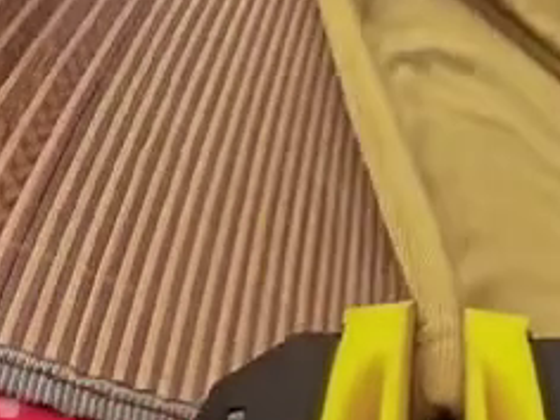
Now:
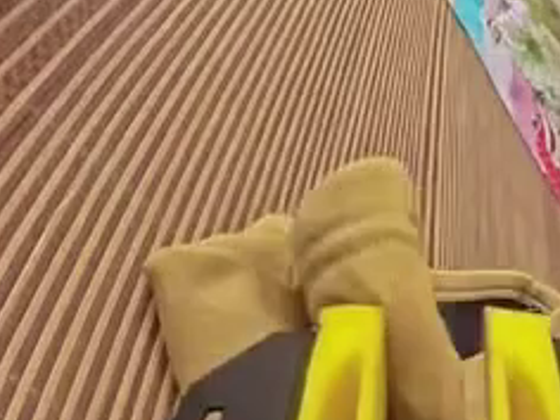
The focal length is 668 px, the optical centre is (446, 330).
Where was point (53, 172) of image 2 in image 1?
[135, 117]
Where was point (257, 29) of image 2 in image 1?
out of view
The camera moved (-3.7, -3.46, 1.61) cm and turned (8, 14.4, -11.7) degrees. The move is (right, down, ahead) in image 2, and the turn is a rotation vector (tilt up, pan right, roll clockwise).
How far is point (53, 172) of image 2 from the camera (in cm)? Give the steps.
In image 1: (135, 117)
Lens distortion: too large to triangulate
Depth ≈ 25.8 cm
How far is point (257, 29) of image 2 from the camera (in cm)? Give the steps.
In image 1: out of view, so can't triangulate
Depth ≈ 45.5 cm
